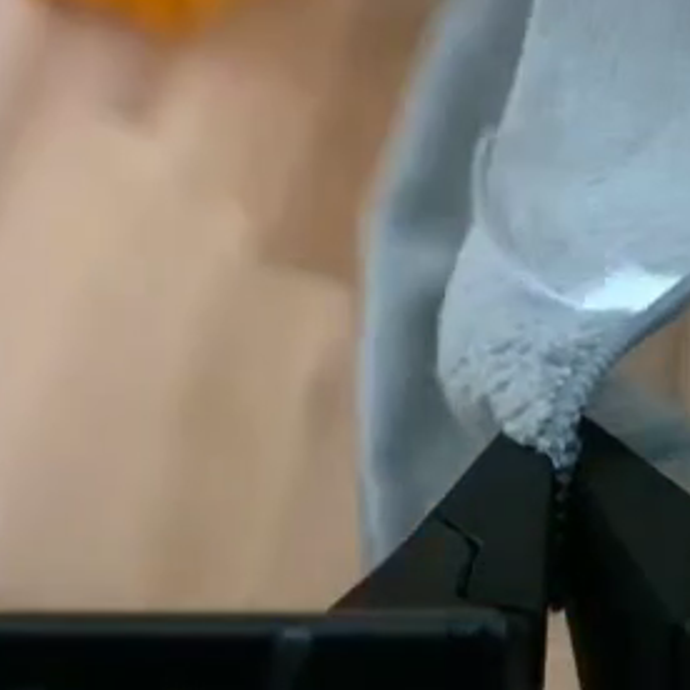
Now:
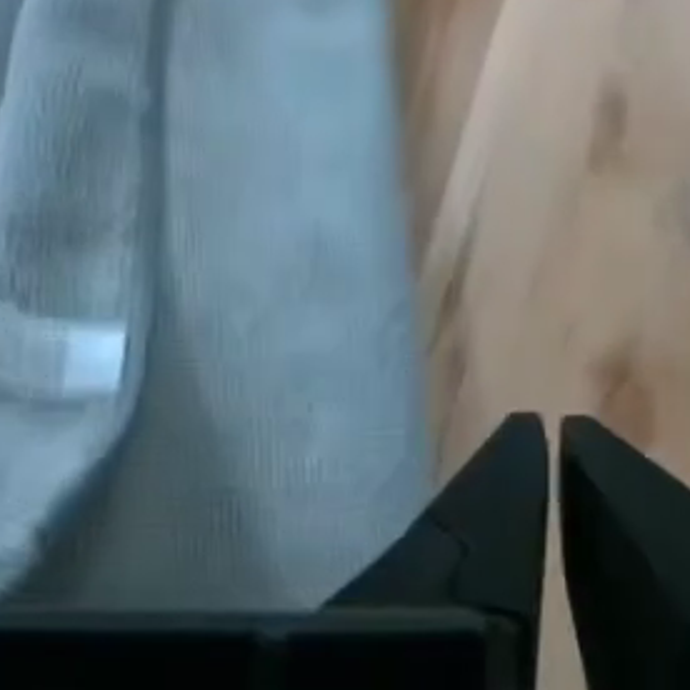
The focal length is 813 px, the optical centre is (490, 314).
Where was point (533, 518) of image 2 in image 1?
on the gripper
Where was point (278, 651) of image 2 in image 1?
on the gripper
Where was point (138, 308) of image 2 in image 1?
hidden
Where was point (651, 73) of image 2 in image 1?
out of view
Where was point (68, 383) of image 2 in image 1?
hidden
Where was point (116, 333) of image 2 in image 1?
hidden
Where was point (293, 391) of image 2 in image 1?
hidden
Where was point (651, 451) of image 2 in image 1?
out of view
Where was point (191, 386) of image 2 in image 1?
hidden
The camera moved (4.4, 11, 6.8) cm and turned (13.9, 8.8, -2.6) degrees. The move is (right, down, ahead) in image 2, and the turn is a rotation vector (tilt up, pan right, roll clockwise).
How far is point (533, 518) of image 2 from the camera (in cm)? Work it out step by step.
Same point in image 1: it moves with the camera, so can't triangulate
Estimated depth ≈ 7.4 cm
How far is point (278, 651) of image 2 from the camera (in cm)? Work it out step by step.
Same point in image 1: it moves with the camera, so can't triangulate
Estimated depth ≈ 3.4 cm
